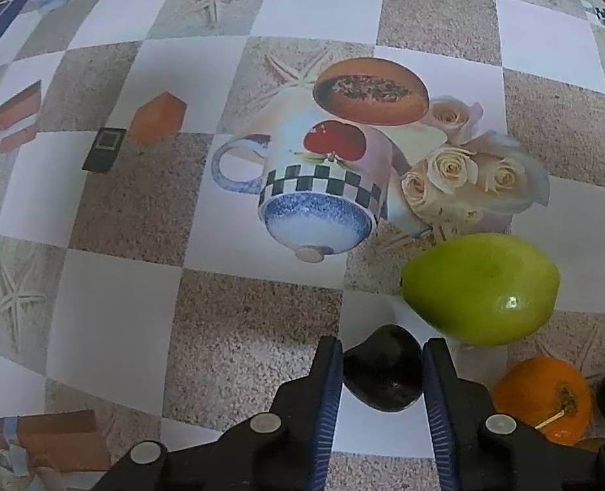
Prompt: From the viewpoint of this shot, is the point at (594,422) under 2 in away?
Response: no

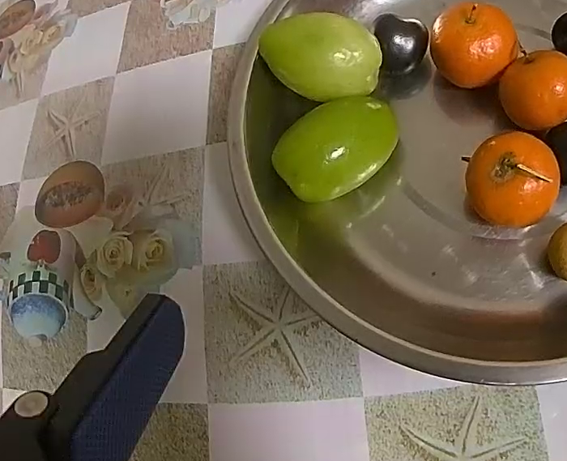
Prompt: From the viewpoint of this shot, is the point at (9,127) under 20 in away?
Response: yes

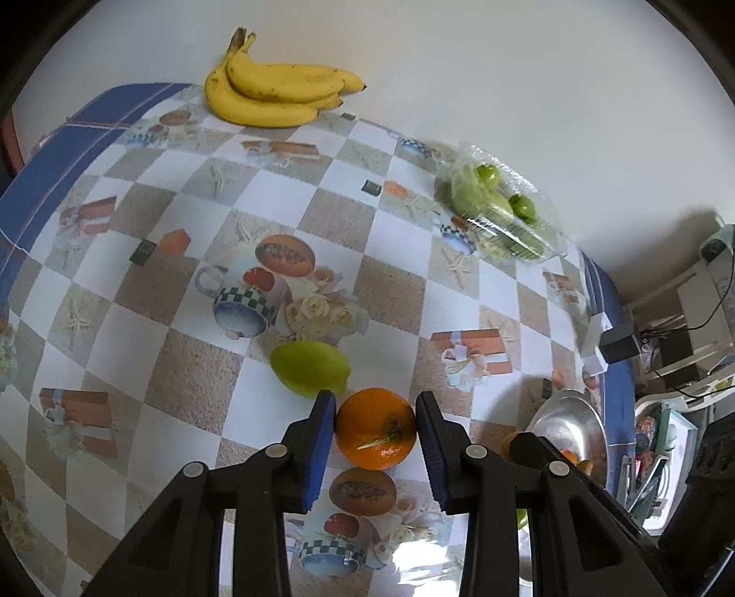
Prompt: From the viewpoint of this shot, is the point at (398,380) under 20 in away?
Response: yes

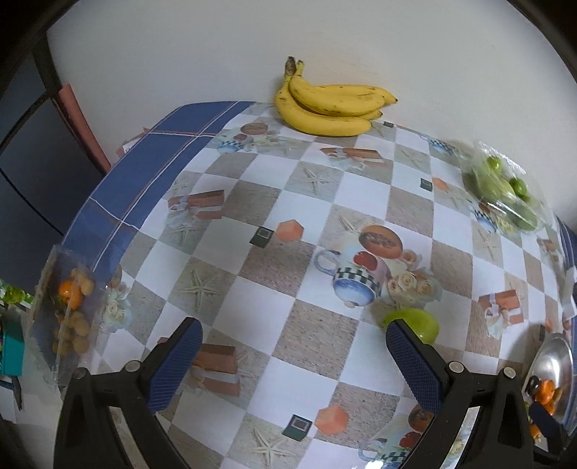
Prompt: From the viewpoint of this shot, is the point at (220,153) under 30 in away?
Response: yes

